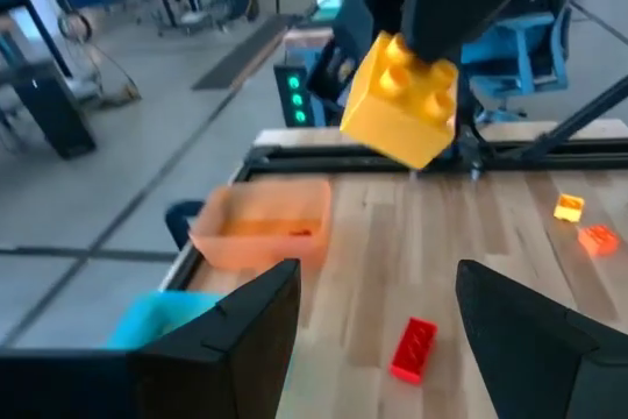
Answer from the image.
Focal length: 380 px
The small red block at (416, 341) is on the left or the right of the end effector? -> right
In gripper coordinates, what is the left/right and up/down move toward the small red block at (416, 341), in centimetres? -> right by 6.0 centimetres, down by 21.3 centimetres
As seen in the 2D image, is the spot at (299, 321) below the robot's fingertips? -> yes
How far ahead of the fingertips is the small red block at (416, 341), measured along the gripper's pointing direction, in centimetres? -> roughly 23.7 centimetres
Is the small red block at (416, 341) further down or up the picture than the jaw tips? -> down
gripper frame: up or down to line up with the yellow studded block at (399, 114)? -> up
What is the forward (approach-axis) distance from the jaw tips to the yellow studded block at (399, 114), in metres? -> roughly 0.022 metres
